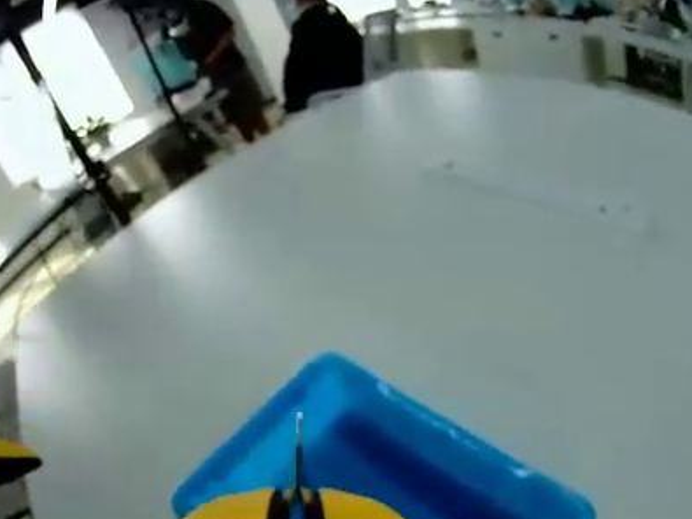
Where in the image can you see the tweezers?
[298, 456]

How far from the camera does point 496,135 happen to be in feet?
1.70

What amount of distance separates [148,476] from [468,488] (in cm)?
22.5

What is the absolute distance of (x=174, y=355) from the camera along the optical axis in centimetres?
31.5

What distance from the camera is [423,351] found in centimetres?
25.6

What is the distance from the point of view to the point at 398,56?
5.407 feet

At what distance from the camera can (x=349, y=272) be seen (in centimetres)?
34.6

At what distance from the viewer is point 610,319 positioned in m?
0.23

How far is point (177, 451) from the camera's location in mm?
229

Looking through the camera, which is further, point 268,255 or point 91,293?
point 91,293

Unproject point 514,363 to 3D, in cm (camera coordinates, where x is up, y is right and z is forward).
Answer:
(-6.6, 11.6, 22.8)

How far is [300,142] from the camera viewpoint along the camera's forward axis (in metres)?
0.70

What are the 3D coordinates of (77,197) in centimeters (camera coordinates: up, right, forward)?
(14.5, -52.5, 59.7)

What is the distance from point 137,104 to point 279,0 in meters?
1.86

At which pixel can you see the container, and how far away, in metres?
(430, 491), 0.171 metres

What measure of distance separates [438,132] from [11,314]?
3.57m

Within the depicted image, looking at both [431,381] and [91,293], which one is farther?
[91,293]

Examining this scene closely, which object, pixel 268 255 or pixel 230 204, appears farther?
pixel 230 204

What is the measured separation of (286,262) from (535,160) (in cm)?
34.7
